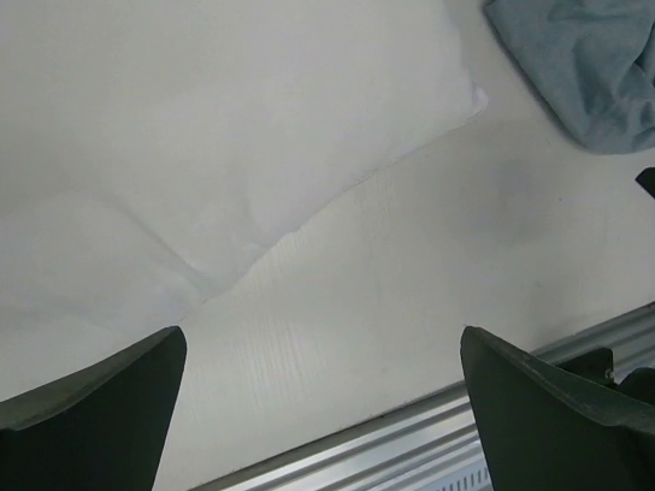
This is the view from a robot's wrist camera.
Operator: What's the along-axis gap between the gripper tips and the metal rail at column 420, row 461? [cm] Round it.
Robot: Estimated 10 cm.
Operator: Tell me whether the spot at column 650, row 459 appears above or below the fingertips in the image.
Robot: In the image, the spot at column 650, row 459 is below the fingertips.
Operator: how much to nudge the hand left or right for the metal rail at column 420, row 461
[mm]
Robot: My estimate is 117 mm to the right.
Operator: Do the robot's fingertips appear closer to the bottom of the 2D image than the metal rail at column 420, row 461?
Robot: No.
